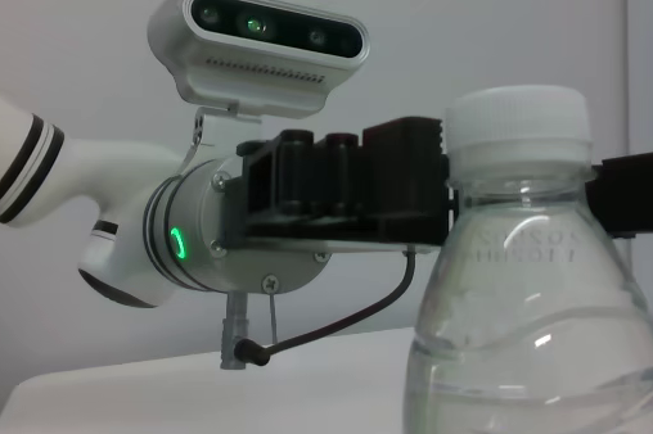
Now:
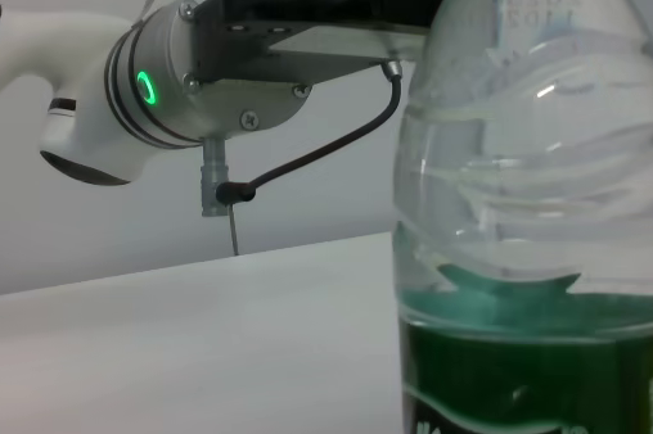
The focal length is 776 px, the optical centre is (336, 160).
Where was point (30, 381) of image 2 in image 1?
out of view
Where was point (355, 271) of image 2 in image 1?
[380, 380]
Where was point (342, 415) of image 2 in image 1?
out of view
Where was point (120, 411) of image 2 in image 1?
out of view
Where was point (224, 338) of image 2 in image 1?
out of view
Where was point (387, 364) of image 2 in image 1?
out of view
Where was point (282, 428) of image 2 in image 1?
out of view
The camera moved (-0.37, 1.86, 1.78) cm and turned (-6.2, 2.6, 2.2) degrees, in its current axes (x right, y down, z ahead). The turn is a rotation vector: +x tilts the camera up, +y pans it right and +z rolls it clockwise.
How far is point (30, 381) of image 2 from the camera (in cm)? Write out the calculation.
In image 1: out of view, so can't triangulate
Depth by eye ≈ 53.8 cm
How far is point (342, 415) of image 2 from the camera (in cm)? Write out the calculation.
In image 1: out of view, so can't triangulate
Depth by eye ≈ 46.9 cm
